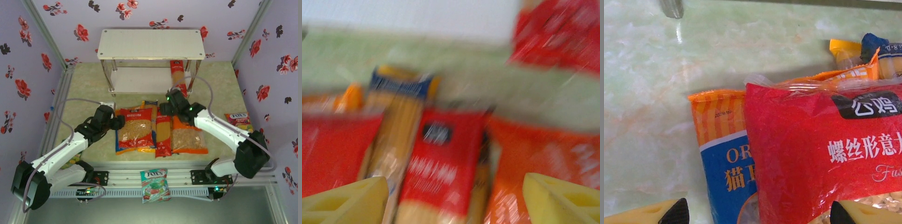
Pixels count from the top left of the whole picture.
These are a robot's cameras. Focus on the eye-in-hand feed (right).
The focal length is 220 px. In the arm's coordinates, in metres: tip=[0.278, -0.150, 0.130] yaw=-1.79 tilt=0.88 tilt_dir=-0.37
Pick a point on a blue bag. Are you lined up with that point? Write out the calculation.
Blue bag: pixel (727, 208)
Going straight down, the gripper lands at: (743, 201)
Gap right in the picture ≈ -0.010 m
Gap up in the picture ≈ -0.004 m
Picture right, in the arm's axes = (cos(yaw), sin(yaw)) = (cos(-1.79), sin(-1.79)) = (-0.217, -0.976)
Picture up, in the arm's axes = (-sin(yaw), cos(yaw)) = (0.976, -0.217)
Move = gap right × picture right + gap up × picture up = -0.010 × (-0.217, -0.976) + (-0.004) × (0.976, -0.217) = (-0.002, 0.011) m
New position = tip + move = (0.278, -0.150) + (-0.002, 0.011) = (0.276, -0.139) m
Length of the move = √((-0.002)² + 0.011²) = 0.011 m
Lined up (within 0.02 m)? 0.011 < 0.02, so yes
